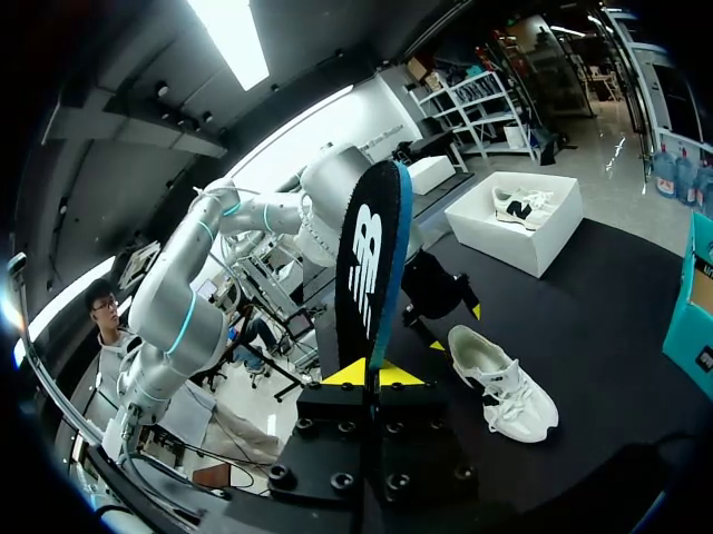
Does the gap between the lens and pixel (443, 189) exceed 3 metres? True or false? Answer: False
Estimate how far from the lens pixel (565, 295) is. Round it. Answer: About 0.4 metres
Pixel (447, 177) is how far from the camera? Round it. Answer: About 1.4 metres
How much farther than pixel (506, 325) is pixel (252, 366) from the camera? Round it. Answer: About 1.8 metres
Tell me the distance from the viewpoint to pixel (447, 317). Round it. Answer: About 0.6 metres
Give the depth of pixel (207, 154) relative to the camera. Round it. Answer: About 2.9 metres
